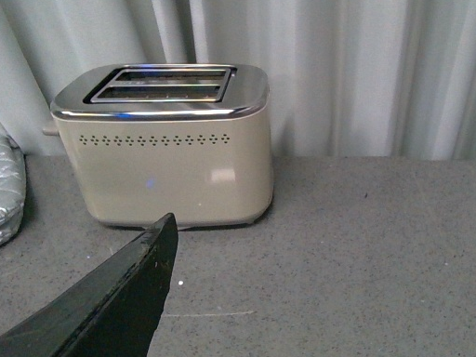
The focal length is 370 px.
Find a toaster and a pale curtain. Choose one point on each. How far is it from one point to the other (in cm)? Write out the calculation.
Toaster: pixel (171, 146), depth: about 41.6 cm
Pale curtain: pixel (412, 24), depth: about 55.5 cm
Offset in the image plane: about 36.5 cm
Depth offset = 55.5 - 41.6 = 13.9 cm
Distance = sqrt(offset in the image plane^2 + depth offset^2) = sqrt(36.5^2 + 13.9^2) = 39.1 cm
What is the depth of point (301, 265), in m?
0.446
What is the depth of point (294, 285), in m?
0.420
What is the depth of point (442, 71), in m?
0.596
